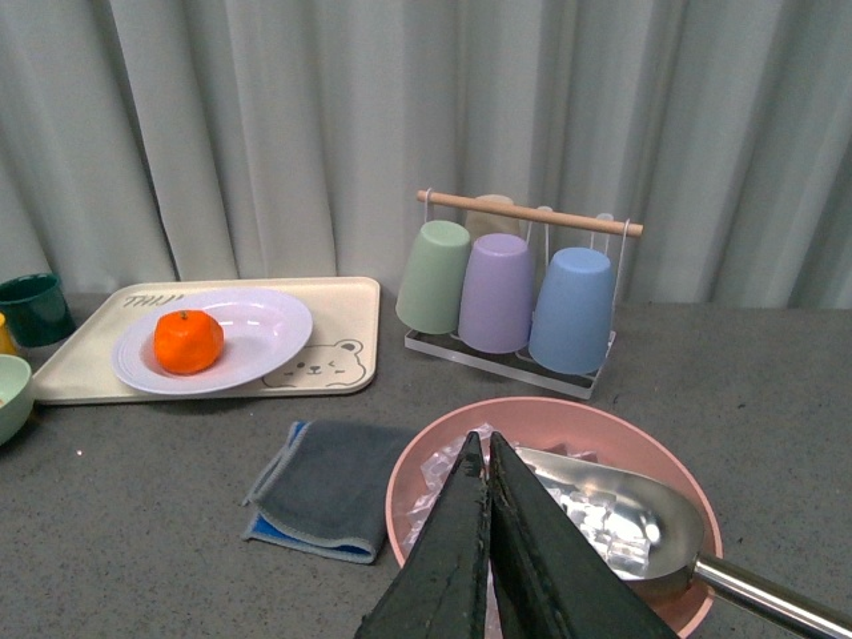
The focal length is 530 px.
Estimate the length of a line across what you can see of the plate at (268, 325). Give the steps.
Physical size ≈ 22.1 cm
Edges: (113, 363), (311, 319)
Apparent size = √((311 − 113)² + (363 − 319)²) = 203 px
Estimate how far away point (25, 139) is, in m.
0.682
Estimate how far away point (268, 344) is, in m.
0.661
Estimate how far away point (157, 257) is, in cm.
76.4
